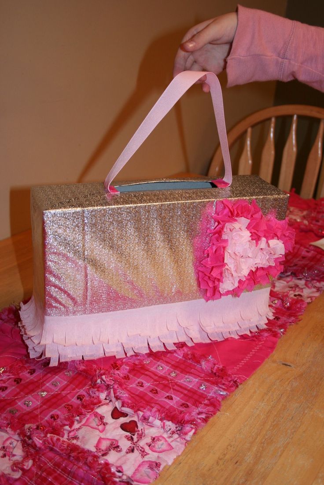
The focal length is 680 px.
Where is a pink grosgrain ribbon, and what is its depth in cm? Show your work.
Location: (162, 112)
Edge pixels: (104, 181), (221, 91)
Size in the image = √((221 − 104)² + (181 − 91)²) = 148 px
Real size ≈ 18.1 cm
Distance from the camera = focal length × real size / size in the image = 680 × 18.1 / 148 = 83.2 cm
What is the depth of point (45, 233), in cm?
79.2
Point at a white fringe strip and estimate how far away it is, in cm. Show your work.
Location: (141, 328)
Edge pixels: (25, 339), (270, 312)
Size in the image = √((270 − 25)² + (339 − 312)²) = 246 px
Real size ≈ 32.1 cm
Distance from the camera = focal length × real size / size in the image = 680 × 32.1 / 246 = 88.7 cm
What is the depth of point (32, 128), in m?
1.166
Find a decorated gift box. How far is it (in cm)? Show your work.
Location: (152, 257)
Edge pixels: (21, 315), (285, 198)
Size in the image = √((285 − 21)² + (315 − 198)²) = 289 px
Real size ≈ 36.7 cm
Distance from the camera = focal length × real size / size in the image = 680 × 36.7 / 289 = 86.4 cm
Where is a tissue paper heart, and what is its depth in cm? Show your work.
Location: (242, 249)
Edge pixels: (206, 299), (269, 213)
Size in the image = √((269 − 206)² + (299 − 213)²) = 107 px
Real size ≈ 13.8 cm
Distance from the camera = focal length × real size / size in the image = 680 × 13.8 / 107 = 87.7 cm
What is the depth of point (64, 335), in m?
0.838
